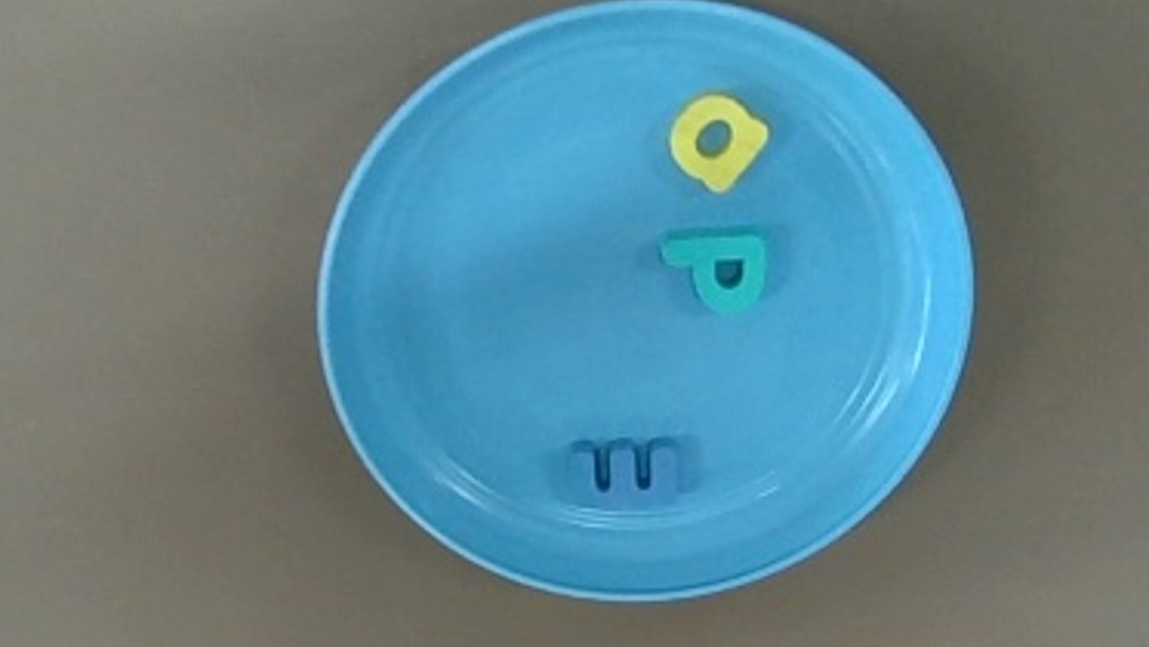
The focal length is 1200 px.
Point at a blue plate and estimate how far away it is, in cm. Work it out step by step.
Location: (633, 374)
Edge pixels: (321, 339), (969, 258)
Size in pixels = sqrt((969 - 321)^2 + (339 - 258)^2) = 653 px
True size: about 19.4 cm
Distance = focal length * true size / size in pixels = 1200 * 19.4 / 653 = 35.7 cm
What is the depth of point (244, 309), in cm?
39.7
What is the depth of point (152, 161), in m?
0.373
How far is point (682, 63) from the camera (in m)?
0.336
